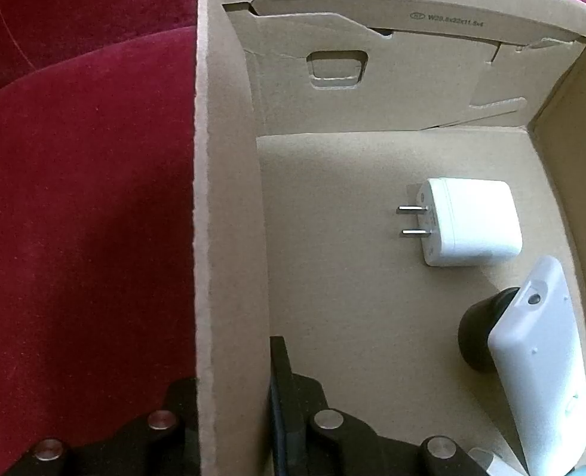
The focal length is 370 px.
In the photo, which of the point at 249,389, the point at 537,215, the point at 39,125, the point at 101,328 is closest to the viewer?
the point at 249,389

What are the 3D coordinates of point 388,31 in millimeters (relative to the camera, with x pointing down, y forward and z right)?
(-97, 151, 48)

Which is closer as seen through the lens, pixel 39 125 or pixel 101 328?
pixel 101 328

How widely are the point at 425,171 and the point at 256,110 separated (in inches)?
4.08

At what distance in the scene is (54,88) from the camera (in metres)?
0.26

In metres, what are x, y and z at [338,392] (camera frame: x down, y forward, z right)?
(0.072, 0.163, 0.023)

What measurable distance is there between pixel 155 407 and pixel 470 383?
0.16 meters

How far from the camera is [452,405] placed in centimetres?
16.0

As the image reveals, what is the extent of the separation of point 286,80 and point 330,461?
0.17 m

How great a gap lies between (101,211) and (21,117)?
15.6 centimetres

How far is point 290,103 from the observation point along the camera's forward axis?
0.19 m

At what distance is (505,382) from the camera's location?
0.11 meters

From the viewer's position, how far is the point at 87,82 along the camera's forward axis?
0.26m

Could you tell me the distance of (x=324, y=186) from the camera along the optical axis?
8.00 inches

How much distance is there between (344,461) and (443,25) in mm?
178

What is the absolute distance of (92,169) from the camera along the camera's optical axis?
21.5cm

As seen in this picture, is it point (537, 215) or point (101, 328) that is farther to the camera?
point (537, 215)

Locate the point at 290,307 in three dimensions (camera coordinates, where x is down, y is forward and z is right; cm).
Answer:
(3.4, 17.8, -0.1)

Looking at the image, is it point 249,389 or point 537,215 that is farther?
point 537,215

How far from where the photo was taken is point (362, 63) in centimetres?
17.0

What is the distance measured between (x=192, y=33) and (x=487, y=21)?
0.24m

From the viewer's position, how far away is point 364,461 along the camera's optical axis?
0.214 feet

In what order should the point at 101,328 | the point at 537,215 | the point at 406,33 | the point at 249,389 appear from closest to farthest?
1. the point at 249,389
2. the point at 406,33
3. the point at 101,328
4. the point at 537,215
